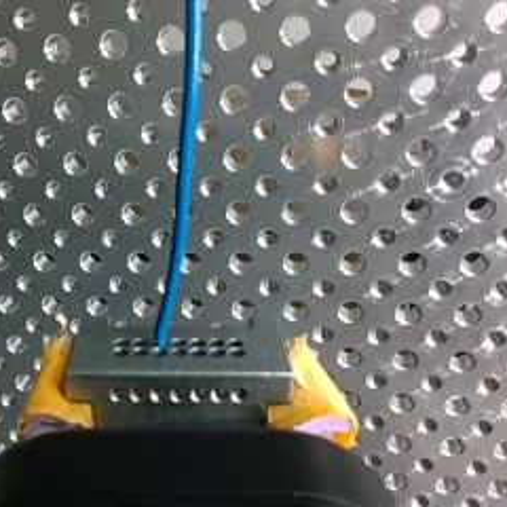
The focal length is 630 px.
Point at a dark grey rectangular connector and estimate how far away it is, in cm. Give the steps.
Location: (201, 383)
Edges: (68, 377), (292, 377)
Span in pixels = 292 − 68 = 224 px
True span ≈ 4.0 cm
Distance = focal length × true span ÷ span in pixels = 630 × 4.0 ÷ 224 = 11.2 cm
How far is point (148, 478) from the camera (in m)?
0.075
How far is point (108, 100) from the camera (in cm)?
22.4
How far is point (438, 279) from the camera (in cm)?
22.8
